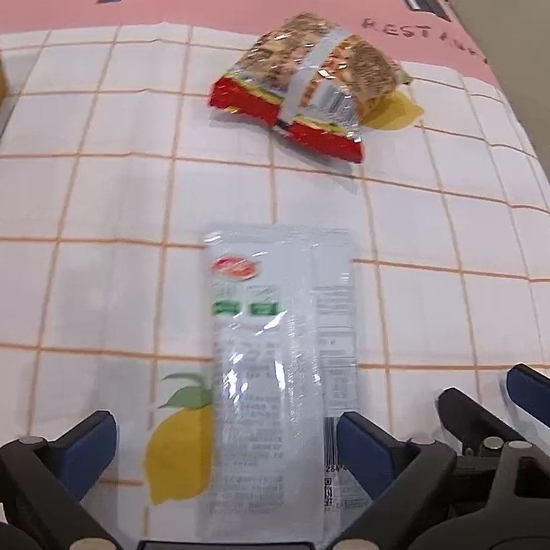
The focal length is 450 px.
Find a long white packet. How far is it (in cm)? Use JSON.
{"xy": [265, 493], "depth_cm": 15.7}
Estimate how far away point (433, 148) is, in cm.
23.0
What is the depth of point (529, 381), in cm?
16.0
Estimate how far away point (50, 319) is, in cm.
17.2
